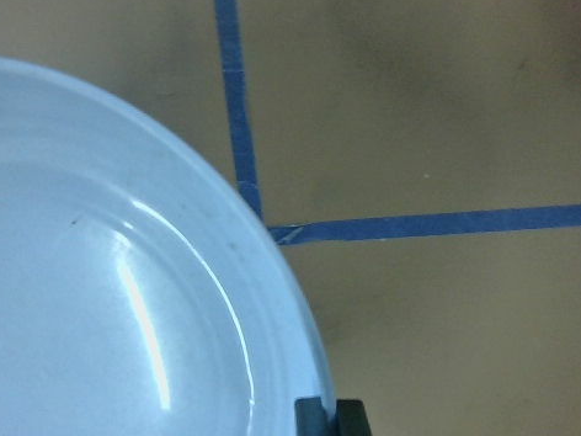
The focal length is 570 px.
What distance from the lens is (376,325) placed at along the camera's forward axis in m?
0.27

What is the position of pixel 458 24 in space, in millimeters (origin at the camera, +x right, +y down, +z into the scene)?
(72, -83, 243)

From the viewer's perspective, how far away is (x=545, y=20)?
0.24 m

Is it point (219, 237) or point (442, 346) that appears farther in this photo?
point (442, 346)

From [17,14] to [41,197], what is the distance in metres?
0.11

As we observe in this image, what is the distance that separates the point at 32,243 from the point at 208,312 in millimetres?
70

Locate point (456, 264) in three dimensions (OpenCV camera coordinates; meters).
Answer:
(0.076, 0.021, 0.261)

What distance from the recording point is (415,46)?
24.7 cm

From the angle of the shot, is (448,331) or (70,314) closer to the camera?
(70,314)

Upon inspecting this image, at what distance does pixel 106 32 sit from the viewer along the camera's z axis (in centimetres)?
26.1

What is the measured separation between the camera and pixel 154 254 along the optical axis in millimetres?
219

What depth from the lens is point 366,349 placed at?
273 millimetres

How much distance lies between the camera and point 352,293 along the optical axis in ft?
0.88

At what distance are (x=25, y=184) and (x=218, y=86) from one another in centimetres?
9.5

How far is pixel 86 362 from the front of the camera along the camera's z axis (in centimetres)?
21.3

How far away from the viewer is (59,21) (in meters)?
0.26

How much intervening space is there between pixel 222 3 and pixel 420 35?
88 mm

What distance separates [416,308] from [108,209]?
145 mm

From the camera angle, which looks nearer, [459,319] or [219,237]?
[219,237]

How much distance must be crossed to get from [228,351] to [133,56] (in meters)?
0.14

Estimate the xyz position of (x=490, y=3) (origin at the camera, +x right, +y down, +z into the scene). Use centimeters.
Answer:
(8.4, -9.1, 24.0)
